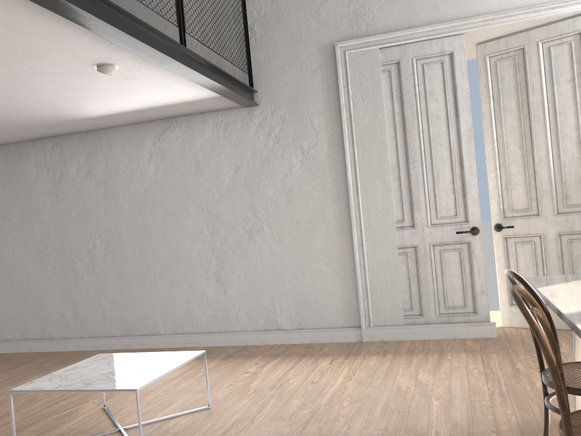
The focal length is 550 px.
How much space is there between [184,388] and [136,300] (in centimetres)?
203

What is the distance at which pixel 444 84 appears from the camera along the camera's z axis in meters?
5.14

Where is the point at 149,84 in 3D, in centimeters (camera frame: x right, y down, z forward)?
(-116, -110, 455)

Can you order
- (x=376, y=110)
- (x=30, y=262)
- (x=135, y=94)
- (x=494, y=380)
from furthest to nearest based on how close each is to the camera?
(x=30, y=262) > (x=376, y=110) > (x=135, y=94) > (x=494, y=380)

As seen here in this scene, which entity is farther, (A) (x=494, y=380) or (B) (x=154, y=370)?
(A) (x=494, y=380)

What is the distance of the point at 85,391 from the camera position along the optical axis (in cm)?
304

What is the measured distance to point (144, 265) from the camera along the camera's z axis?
238 inches

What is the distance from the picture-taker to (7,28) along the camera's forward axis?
3.16 metres

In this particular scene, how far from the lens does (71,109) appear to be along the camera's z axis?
513 centimetres

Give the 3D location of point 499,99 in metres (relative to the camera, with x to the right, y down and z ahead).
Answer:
(2.03, -1.15, 5.30)

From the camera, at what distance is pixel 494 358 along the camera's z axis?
4.29 m

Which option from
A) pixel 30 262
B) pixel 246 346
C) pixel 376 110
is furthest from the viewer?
pixel 30 262

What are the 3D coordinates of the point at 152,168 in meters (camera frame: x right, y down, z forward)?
(-1.50, -0.53, 5.99)

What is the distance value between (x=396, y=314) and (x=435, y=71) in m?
2.34

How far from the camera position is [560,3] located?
478cm

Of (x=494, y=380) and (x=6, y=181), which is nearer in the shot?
(x=494, y=380)

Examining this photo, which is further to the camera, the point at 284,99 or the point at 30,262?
the point at 30,262

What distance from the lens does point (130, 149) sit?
239 inches

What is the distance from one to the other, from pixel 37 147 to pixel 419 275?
454 cm

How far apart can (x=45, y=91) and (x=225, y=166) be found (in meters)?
1.88

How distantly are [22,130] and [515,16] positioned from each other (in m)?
5.03

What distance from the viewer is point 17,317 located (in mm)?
6530

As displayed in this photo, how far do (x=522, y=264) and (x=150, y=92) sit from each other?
12.5 feet
